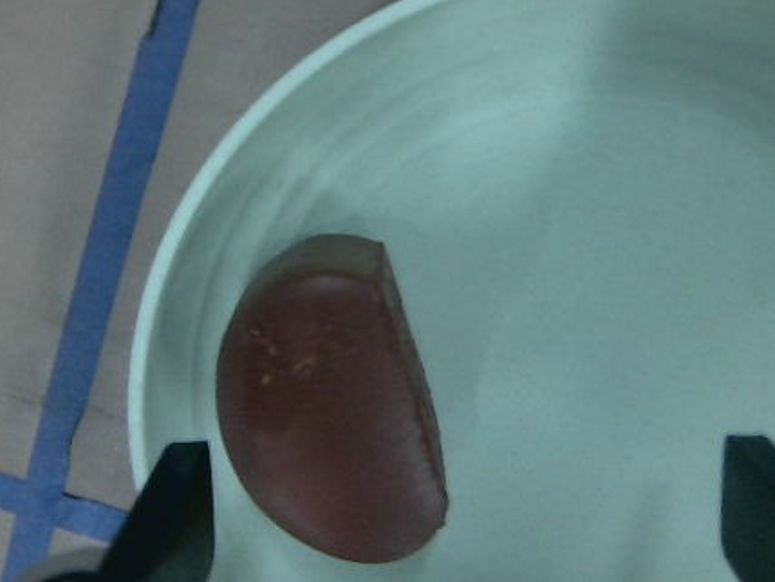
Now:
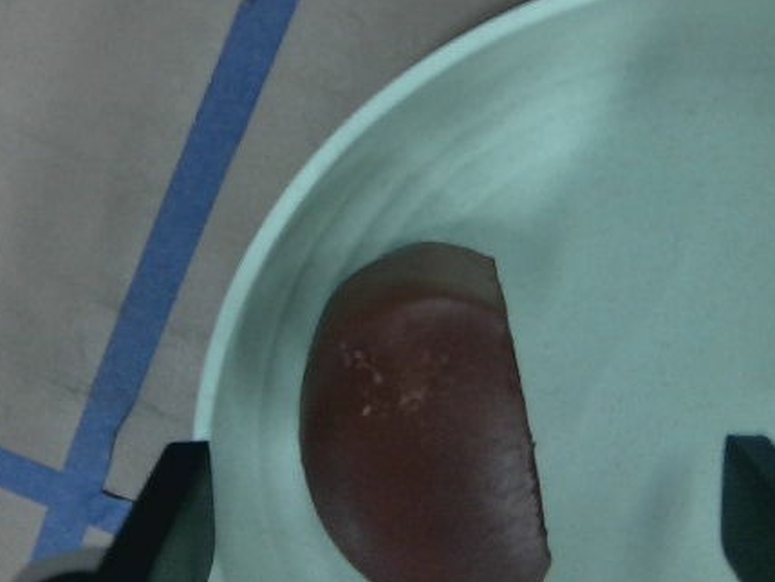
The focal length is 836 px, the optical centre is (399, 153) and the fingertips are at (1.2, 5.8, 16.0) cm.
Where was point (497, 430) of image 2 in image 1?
[382, 386]
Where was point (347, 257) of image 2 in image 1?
[255, 254]
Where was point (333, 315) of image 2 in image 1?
[238, 303]
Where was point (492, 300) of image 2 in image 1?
[371, 274]
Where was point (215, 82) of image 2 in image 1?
[126, 111]
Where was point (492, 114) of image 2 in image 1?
[367, 114]
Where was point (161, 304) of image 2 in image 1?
[99, 316]
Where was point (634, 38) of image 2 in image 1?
[490, 34]
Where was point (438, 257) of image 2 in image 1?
[329, 244]
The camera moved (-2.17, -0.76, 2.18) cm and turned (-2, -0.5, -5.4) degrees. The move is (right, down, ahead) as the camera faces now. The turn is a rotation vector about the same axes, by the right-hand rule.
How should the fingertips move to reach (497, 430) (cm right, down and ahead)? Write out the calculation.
In image 1: (382, 386)
Lens distortion: small
Without the rotation = (382, 386) rotated by (2, 0.5, 5.4) degrees = (369, 353)
Disparity in x = 369 − 497 = -128 px
Pixels from centre = 369 − 399 = -30 px
Depth = (focal length × move right − pixels from centre × move ahead) ÷ disparity = (836 × (-2.17) − (-30) × 2.18) ÷ (-128) = (-1814.12 − (-65.4)) ÷ (-128) = -1748.72 ÷ (-128) = 13.7 cm
Right of the camera = (x − centre x) × depth ÷ focal length = (497 − 399) × 13.7 ÷ 836 = 1.6 cm
Down from the camera = (y − centre y) × depth ÷ focal length = (430 − 153) × 13.7 ÷ 836 = 4.5 cm
Offset = (right, down, depth) − fingertips = (1.6, 4.5, 13.7) − (1.2, 5.8, 16.0) = (0.4, -1.3, -2.3) cm
Would the fingertips close on that exact spot? maybe
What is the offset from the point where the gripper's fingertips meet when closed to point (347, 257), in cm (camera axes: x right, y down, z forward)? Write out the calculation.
In image 1: (255, 254)
Lens distortion: small
Without the rotation = (255, 254) rotated by (2, 0.5, 5.4) degrees = (256, 211)
Disparity in x = 256 − 347 = -91 px
Pixels from centre = 256 − 399 = -143 px
Depth = (focal length × move right − pixels from centre × move ahead) ÷ disparity = (836 × (-2.17) − (-143) × 2.18) ÷ (-91) = (-1814.12 − (-311.74)) ÷ (-91) = -1502.38 ÷ (-91) = 16.5 cm
Right of the camera = (x − centre x) × depth ÷ focal length = (347 − 399) × 16.5 ÷ 836 = -1.0 cm
Down from the camera = (y − centre y) × depth ÷ focal length = (257 − 153) × 16.5 ÷ 836 = 2.1 cm
Offset = (right, down, depth) − fingertips = (-1.0, 2.1, 16.5) − (1.2, 5.8, 16.0) = (-2.2, -3.7, 0.5) cm
Would the fingertips close on that exact spot? no
